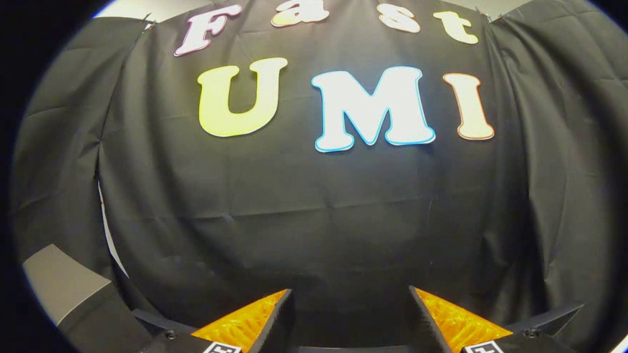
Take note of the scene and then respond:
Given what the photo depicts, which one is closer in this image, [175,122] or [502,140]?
[502,140]

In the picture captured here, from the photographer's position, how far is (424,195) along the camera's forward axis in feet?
2.128

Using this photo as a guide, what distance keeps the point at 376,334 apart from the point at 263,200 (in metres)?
0.666

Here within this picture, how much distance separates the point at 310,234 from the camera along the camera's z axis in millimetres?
668

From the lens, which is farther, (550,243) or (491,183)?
(491,183)

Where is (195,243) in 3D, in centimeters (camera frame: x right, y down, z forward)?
(-42.0, 24.2, 70.5)

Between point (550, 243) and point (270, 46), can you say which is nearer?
point (550, 243)

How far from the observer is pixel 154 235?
69.3 cm

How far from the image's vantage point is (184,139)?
722mm

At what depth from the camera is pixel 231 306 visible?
0.682 m

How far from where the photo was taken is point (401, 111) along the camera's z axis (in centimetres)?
66.0

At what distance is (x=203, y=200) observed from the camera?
705mm

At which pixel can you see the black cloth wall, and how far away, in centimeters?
(349,223), 65.9 centimeters

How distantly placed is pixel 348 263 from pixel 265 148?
0.471 m

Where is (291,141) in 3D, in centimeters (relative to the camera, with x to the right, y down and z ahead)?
(-7.1, -12.2, 70.4)

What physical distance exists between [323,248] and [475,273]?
1.919 ft

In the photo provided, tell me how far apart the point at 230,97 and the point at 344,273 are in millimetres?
763

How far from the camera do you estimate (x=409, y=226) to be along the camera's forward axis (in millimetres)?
646
